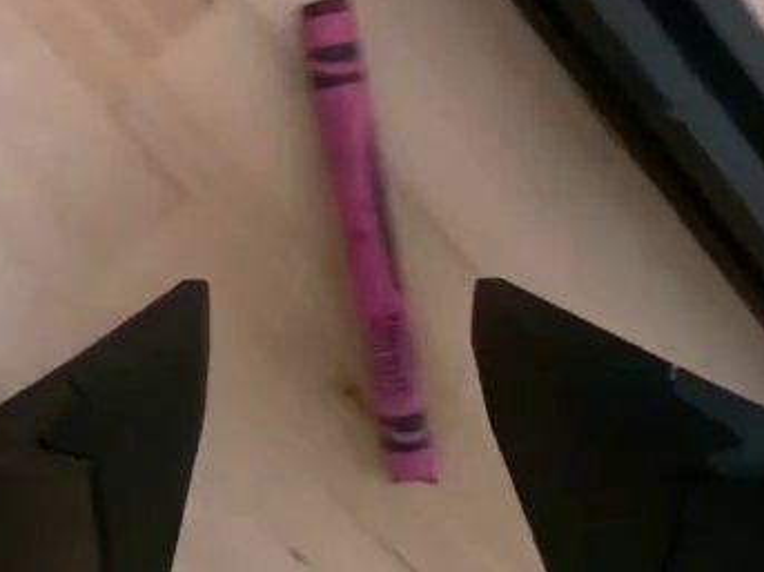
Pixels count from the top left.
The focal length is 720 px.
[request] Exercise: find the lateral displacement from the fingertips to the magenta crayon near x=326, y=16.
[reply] About 0.004 metres to the left.
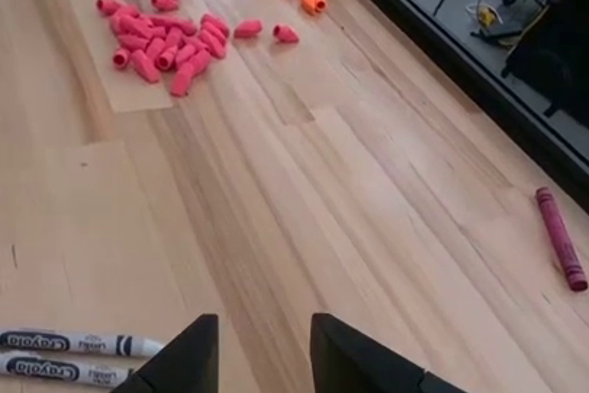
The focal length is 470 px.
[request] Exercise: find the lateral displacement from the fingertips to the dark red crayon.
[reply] About 0.205 metres to the right.
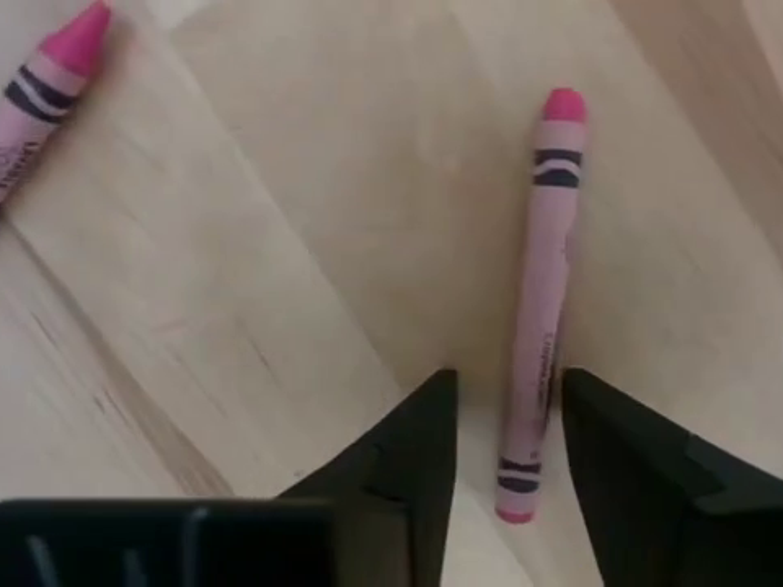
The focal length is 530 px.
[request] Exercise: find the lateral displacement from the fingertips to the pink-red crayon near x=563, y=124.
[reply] About 0.007 metres to the right.
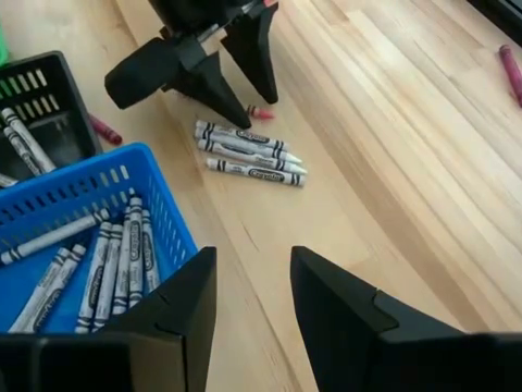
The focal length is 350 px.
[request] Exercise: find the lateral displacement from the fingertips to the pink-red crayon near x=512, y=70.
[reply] About 0.284 metres to the right.
